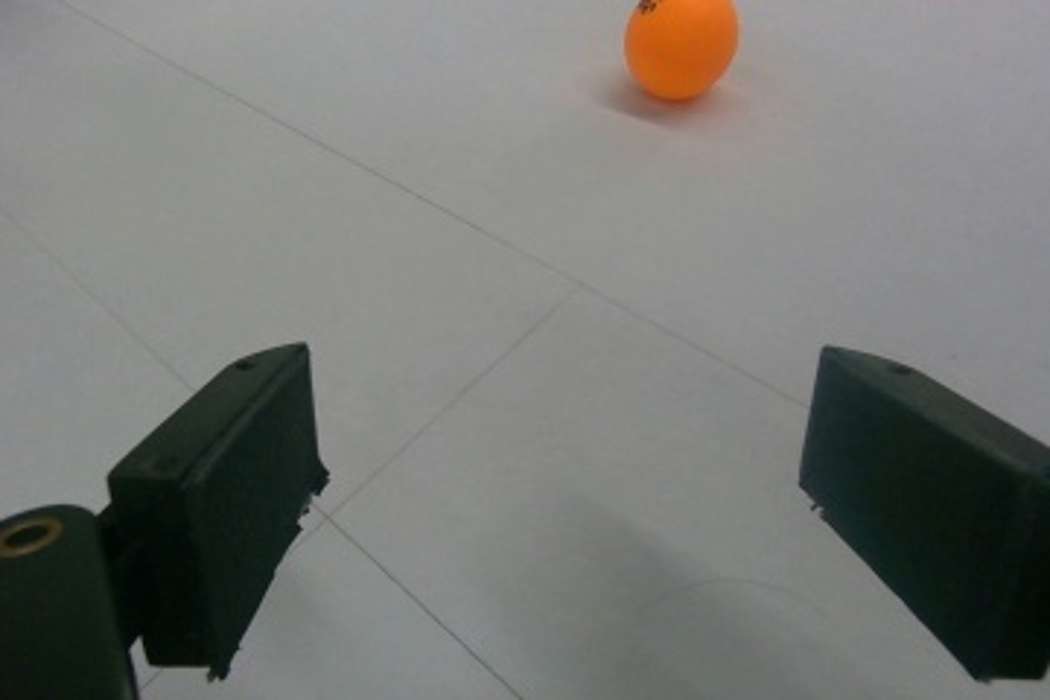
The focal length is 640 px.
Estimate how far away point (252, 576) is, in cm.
7.6
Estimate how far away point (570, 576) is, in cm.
12.8
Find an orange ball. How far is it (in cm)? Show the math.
Pixel: (681, 30)
Edge pixels: (625, 49), (736, 49)
Size in pixels = 736 − 625 = 111 px
Physical size ≈ 3.8 cm
Depth = focal length × physical size ÷ size in pixels = 640 × 3.8 ÷ 111 = 21.9 cm
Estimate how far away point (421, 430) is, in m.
0.151
